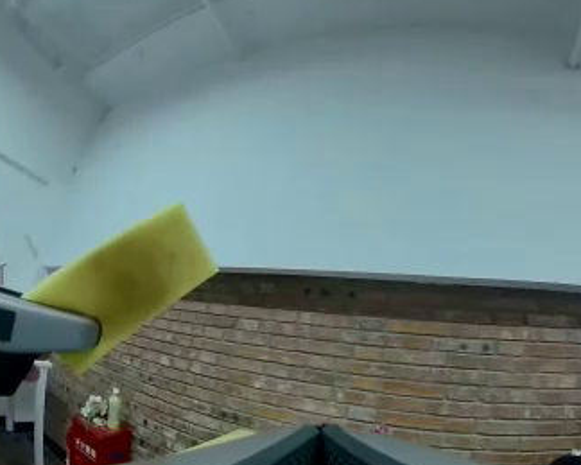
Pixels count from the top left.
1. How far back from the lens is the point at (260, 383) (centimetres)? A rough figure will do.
101 centimetres.
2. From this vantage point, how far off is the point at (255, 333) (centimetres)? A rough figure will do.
112 centimetres.
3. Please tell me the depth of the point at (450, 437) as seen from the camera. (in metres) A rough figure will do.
0.66 metres.
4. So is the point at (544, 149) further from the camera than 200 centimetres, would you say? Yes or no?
No.
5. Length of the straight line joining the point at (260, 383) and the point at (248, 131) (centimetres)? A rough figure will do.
127 centimetres.
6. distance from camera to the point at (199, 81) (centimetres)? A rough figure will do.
202 centimetres.
